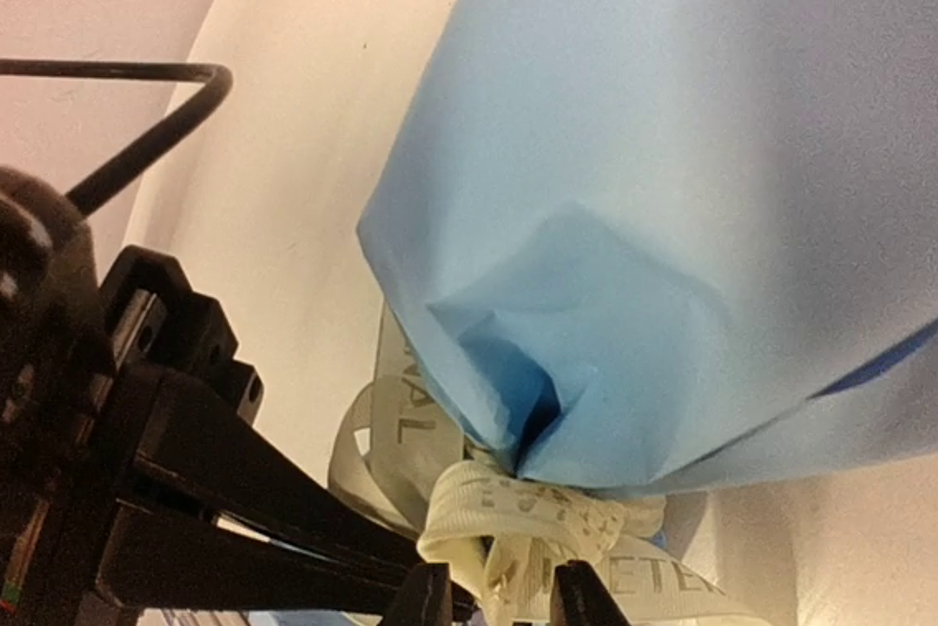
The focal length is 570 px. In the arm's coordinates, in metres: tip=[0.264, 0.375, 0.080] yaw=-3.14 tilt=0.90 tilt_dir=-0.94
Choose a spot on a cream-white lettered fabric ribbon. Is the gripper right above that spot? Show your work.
Cream-white lettered fabric ribbon: at (501, 529)
Going straight down, the gripper lands at: (524, 579)
Gap right in the picture ≈ -0.001 m
Gap up in the picture ≈ 0.011 m
Picture right, in the arm's axes = (cos(yaw), sin(yaw)) = (cos(-3.14), sin(-3.14)) = (-1.000, -0.002)
Picture up, in the arm's axes = (-sin(yaw), cos(yaw)) = (0.002, -1.000)
Move = gap right * picture right + gap up * picture up = -0.001 * (-1.000, -0.002) + 0.011 * (0.002, -1.000) = (0.001, -0.011) m
Goal = tip + move = (0.264, 0.375) + (0.001, -0.011) = (0.265, 0.364) m
Length of the move = sqrt(0.001^2 + (-0.011)^2) = 0.011 m
Lined up (within 0.02 m)? 0.011 < 0.02, so yes
